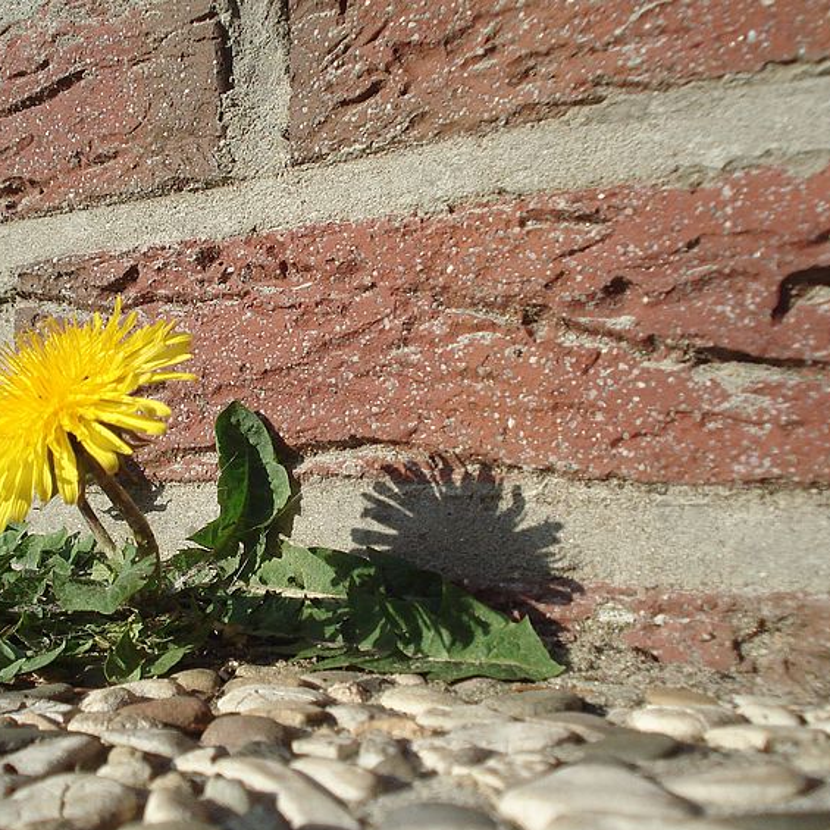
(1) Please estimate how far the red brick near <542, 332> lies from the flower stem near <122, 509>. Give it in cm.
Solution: Looks like 7.8 centimetres.
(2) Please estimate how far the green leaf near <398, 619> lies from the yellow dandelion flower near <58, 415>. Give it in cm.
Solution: Looks like 6.7 centimetres.
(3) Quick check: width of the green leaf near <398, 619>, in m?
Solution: Around 0.018 metres across.
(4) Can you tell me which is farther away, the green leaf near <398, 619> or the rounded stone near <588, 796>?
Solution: the green leaf
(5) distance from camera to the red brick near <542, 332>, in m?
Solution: Estimated at 0.240 metres.
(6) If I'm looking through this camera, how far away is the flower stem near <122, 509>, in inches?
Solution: About 9.6 inches.
